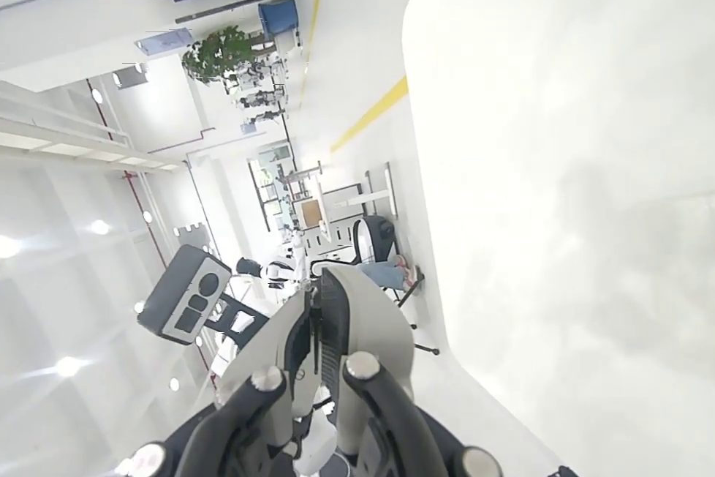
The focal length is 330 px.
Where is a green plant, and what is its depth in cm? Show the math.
Position in the image: (222, 51)
Endpoints: (187, 72), (248, 37)
Span in pixels = sqrt((248 - 187)^2 + (72 - 37)^2) = 70 px
Actual span ≈ 104.0 cm
Distance from the camera = focal length * actual span / span in pixels = 330 * 104.0 / 70 = 490.3 cm
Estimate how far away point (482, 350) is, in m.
0.499
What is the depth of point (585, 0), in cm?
23.0
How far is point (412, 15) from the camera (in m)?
0.469
